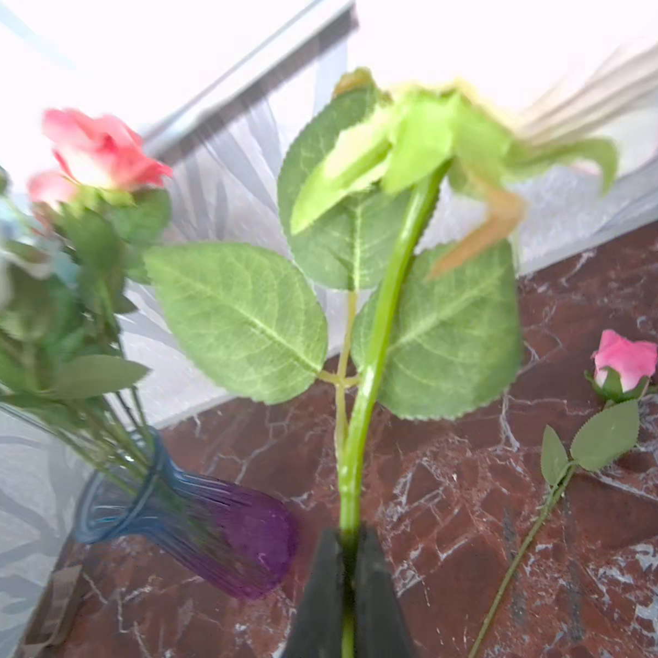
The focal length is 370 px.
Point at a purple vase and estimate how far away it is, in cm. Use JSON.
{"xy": [223, 526], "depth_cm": 39.0}
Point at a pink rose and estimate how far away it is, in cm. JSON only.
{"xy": [98, 154], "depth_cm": 27.2}
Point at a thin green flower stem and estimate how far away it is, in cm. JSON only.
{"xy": [571, 469], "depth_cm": 34.8}
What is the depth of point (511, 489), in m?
0.372
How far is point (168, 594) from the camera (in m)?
0.516
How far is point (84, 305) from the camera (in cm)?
30.2
